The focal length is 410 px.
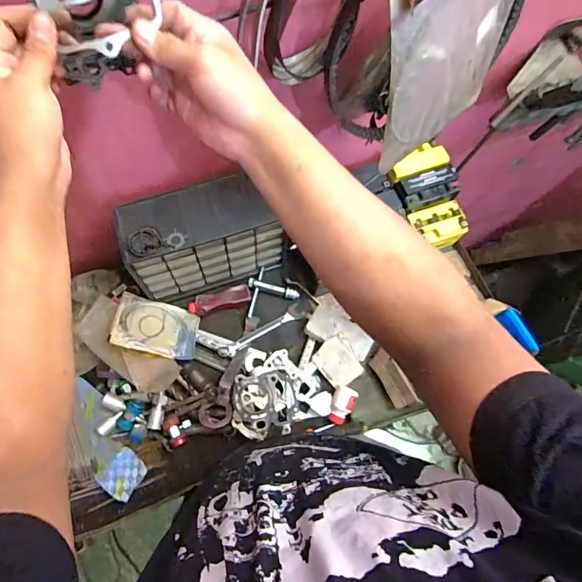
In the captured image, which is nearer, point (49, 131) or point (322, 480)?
point (49, 131)

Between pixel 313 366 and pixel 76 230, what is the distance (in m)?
0.539

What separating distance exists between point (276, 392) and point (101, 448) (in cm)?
34.2

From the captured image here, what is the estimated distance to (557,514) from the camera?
0.829 feet

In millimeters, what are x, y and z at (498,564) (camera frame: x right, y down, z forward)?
(112, 151, 242)

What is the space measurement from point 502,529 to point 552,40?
32.98 inches

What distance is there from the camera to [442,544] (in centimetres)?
26.2

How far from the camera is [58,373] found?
0.312 meters

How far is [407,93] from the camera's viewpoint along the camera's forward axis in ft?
1.666

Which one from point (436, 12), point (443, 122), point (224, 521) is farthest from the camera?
point (443, 122)

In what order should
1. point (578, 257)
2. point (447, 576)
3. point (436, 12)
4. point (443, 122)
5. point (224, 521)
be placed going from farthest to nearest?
1. point (578, 257)
2. point (443, 122)
3. point (436, 12)
4. point (224, 521)
5. point (447, 576)

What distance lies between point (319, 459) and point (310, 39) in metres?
0.552

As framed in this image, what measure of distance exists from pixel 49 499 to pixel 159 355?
1.497 ft

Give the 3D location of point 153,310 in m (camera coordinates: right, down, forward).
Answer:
(-0.282, 0.041, 0.795)

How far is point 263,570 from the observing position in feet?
0.880

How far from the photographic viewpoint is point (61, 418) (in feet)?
1.032

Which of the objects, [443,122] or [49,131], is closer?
[49,131]

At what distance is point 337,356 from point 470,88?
47.8cm

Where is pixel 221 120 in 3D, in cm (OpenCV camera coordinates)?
(-6.1, -14.3, 34.1)

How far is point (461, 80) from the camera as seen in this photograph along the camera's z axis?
0.575m

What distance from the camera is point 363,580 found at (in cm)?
24.5

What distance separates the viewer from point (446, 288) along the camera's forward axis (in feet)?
1.195
